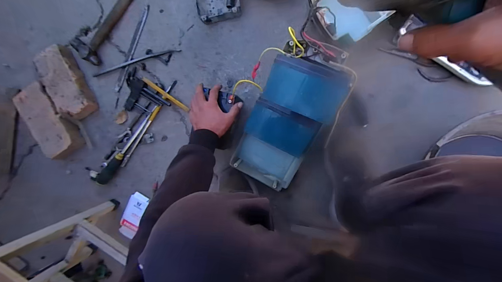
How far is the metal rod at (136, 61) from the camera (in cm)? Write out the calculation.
Edge pixels: (93, 76), (180, 49)
True size ≈ 28.9 cm
Size in the image = sqrt((180 - 93)^2 + (76 - 49)^2) = 91 px
Focal length ≈ 220 px
Distance = focal length * true size / size in the image = 220 * 28.9 / 91 = 69.9 cm
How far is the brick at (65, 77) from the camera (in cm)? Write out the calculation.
Edge pixels: (45, 48), (85, 117)
True size ≈ 25.8 cm
Size in the image = sqrt((85 - 45)^2 + (117 - 48)^2) = 80 px
Distance = focal length * true size / size in the image = 220 * 25.8 / 80 = 71.0 cm
